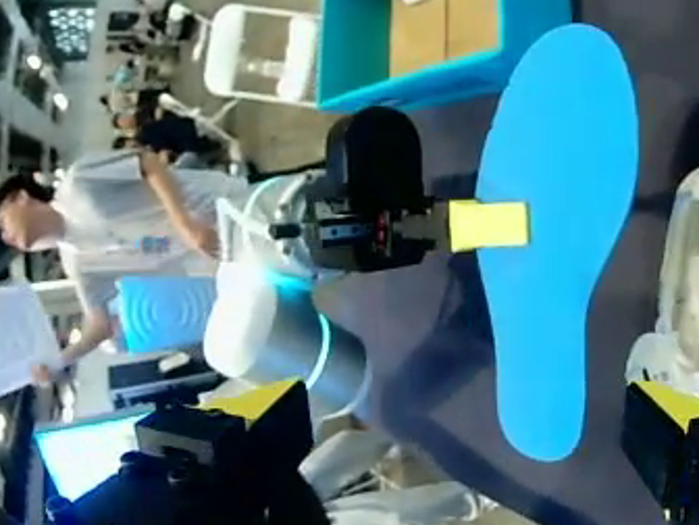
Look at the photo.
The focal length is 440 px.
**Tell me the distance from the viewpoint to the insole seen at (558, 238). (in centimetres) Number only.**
19.8

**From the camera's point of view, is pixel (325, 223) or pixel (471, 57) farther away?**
pixel (471, 57)

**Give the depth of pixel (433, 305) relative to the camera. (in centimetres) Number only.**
69.0

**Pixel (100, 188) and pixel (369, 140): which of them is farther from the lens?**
pixel (100, 188)

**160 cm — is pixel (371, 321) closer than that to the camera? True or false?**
true

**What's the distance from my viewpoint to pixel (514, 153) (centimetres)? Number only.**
21.0

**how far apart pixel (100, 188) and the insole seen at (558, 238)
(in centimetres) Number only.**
141.9

